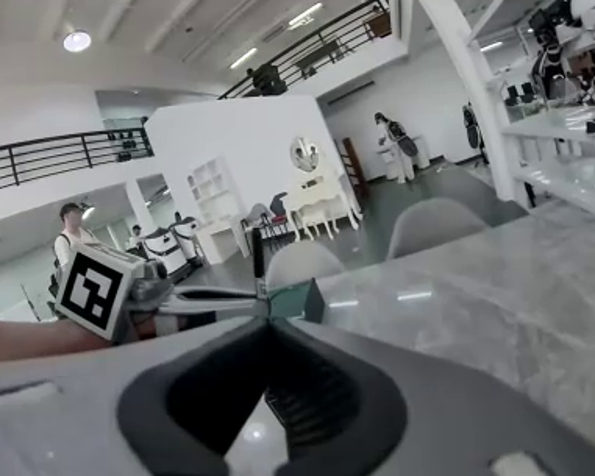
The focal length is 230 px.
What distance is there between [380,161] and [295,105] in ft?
10.29

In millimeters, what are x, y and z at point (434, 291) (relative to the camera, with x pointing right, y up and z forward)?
(305, -123, 498)

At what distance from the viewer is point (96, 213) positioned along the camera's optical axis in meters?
5.15

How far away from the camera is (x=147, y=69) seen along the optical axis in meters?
4.91

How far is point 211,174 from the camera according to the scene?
446.7cm

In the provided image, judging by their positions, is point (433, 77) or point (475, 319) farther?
point (433, 77)

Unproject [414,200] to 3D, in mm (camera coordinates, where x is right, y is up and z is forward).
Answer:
(1889, 558, 3602)

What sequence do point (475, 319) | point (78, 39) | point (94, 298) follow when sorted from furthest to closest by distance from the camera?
point (78, 39)
point (475, 319)
point (94, 298)

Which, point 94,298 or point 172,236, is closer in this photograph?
point 94,298

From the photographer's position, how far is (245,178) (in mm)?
4278

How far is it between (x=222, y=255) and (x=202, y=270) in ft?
1.71

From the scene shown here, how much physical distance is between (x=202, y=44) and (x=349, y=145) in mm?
5879

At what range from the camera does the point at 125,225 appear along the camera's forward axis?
7144 mm

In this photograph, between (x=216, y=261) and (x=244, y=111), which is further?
(x=216, y=261)

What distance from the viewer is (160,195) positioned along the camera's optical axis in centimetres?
694.4

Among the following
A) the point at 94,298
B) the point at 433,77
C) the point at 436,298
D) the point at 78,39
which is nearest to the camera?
the point at 94,298

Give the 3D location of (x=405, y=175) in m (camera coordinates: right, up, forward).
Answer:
(2.410, 1.320, 4.917)

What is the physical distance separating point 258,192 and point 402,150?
319.6 centimetres

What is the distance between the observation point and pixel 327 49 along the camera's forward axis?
4.25 metres

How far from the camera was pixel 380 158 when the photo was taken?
5.68 meters

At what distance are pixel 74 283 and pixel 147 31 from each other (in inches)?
314.86

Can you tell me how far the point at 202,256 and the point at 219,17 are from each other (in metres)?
6.87

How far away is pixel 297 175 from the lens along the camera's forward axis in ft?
12.83
